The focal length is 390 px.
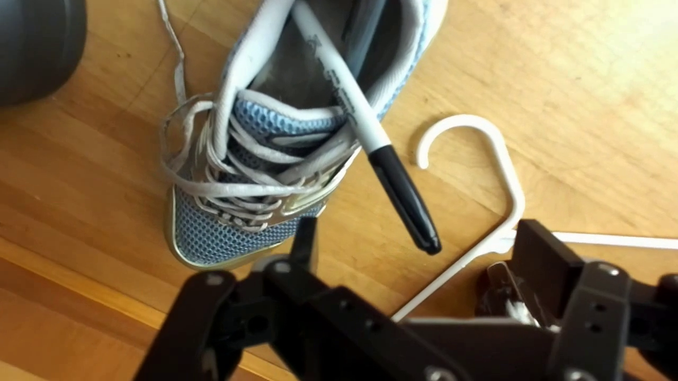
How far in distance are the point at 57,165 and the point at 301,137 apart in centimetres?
26.1

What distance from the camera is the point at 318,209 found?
0.268 m

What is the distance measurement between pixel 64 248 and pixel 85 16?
0.217 m

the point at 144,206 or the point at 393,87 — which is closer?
the point at 393,87

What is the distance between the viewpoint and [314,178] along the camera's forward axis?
0.639 ft

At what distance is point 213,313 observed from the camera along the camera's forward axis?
0.095m

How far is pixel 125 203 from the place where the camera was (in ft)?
1.094

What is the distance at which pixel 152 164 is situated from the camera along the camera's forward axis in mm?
312

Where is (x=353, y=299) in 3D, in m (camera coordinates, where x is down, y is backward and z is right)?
(0.026, -0.094, 0.003)

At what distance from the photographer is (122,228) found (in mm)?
347

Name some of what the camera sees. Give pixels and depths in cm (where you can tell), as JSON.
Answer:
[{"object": "slim blue-grey strip", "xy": [365, 37], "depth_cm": 16.8}, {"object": "white marker", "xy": [344, 90], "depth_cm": 17.3}, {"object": "white hanger", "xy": [511, 180]}]

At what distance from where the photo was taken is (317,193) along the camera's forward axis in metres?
0.241

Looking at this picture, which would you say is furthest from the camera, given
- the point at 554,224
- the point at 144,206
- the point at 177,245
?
the point at 144,206

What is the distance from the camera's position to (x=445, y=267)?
12.97 inches

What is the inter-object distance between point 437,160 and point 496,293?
0.101 meters

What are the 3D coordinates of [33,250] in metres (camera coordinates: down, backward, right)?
(0.055, -0.368, -0.291)

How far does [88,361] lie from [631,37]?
49.7cm

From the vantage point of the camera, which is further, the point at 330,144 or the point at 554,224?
the point at 554,224
